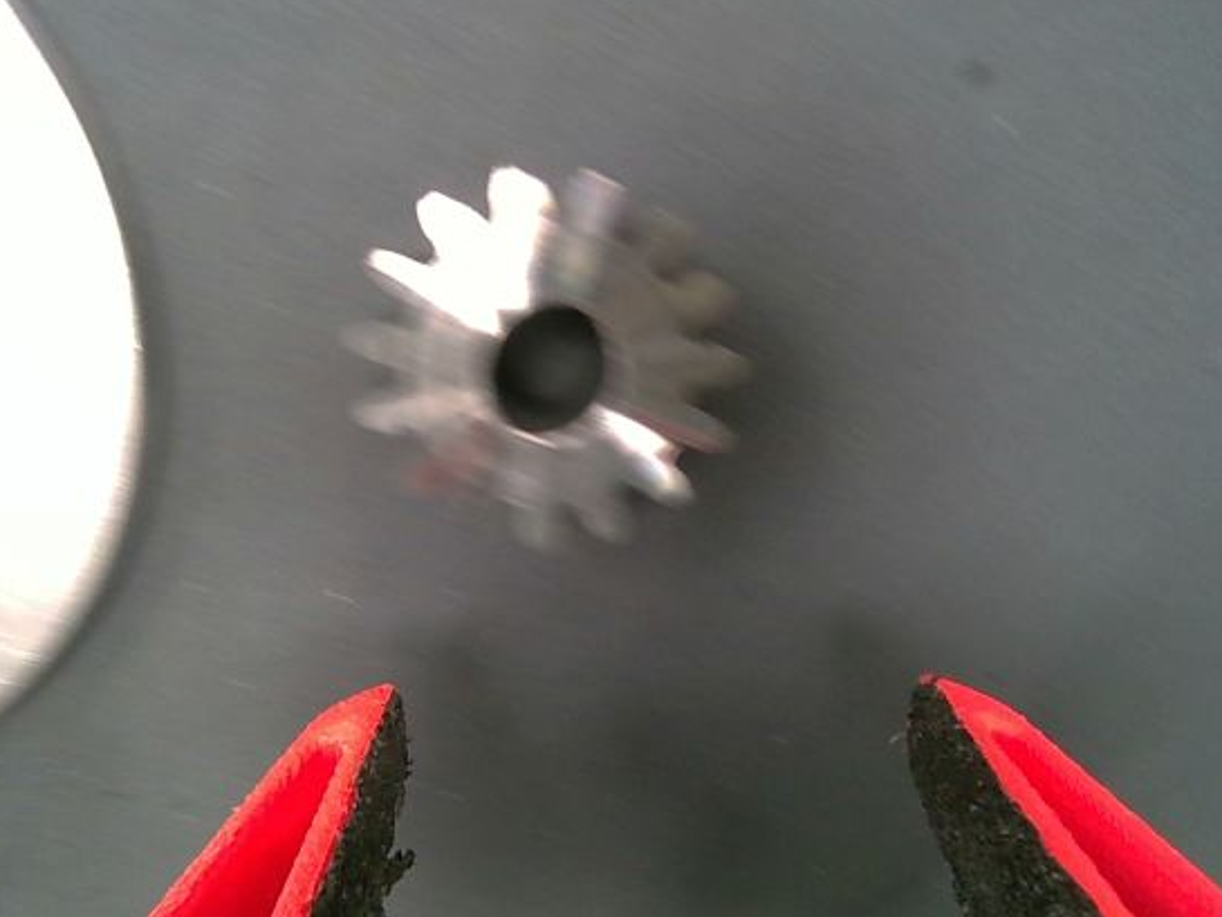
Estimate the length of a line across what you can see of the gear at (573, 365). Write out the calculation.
True size ≈ 5.0 cm
Endpoints: (392, 253), (711, 450)
Apparent size = √((711 − 392)² + (450 − 253)²) = 375 px
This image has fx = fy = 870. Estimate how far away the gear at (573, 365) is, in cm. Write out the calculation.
Depth = focal length × true size ÷ apparent size = 870 × 5.0 ÷ 375 = 11.6 cm
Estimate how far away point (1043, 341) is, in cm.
12.3
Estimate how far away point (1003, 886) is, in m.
0.078
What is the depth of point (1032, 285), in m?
0.121
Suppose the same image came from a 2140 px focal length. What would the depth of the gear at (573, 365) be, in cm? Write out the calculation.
Depth = focal length × true size ÷ apparent size = 2140 × 5.0 ÷ 375 = 28.5 cm
